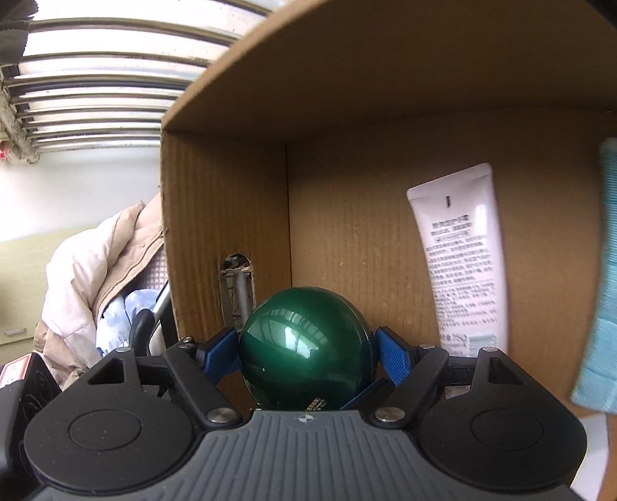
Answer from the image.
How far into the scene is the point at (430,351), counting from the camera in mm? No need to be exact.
93 mm
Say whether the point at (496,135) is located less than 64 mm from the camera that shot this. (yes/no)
no
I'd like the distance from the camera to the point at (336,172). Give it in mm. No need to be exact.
198 mm
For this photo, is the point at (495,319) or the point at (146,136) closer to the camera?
the point at (495,319)
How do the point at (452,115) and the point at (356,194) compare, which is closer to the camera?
the point at (452,115)
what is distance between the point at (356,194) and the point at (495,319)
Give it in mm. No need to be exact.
119 mm
